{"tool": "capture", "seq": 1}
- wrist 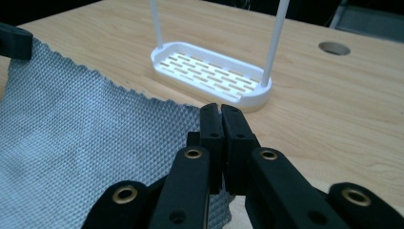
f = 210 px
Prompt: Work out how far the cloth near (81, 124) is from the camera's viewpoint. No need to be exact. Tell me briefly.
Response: About 7 in.

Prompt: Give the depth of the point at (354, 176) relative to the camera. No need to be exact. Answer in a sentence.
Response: The point at (354, 176) sits about 7 in away.

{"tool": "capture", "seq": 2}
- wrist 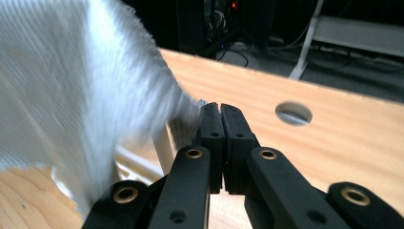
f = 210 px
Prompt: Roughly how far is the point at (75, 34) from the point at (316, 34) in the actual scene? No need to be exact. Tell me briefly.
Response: Around 60 in.

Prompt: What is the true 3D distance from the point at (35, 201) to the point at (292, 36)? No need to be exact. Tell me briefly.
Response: roughly 73 in

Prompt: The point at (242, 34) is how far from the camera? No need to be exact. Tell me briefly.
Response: Somewhere near 73 in.

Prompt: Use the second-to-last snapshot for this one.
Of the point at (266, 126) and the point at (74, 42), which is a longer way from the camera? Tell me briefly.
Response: Looks like the point at (74, 42).

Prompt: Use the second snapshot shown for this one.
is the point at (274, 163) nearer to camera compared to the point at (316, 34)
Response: Yes

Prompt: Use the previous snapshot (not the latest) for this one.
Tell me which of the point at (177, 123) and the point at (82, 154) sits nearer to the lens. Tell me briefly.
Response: The point at (177, 123), by the look of it.

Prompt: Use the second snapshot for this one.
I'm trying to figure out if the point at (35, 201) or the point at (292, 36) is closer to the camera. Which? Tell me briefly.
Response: Closer: the point at (35, 201)

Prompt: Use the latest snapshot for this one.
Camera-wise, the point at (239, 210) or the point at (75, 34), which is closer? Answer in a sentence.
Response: The point at (75, 34) is closer to the camera.

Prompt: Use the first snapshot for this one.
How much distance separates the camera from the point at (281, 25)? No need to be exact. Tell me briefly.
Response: Maybe 8 in.

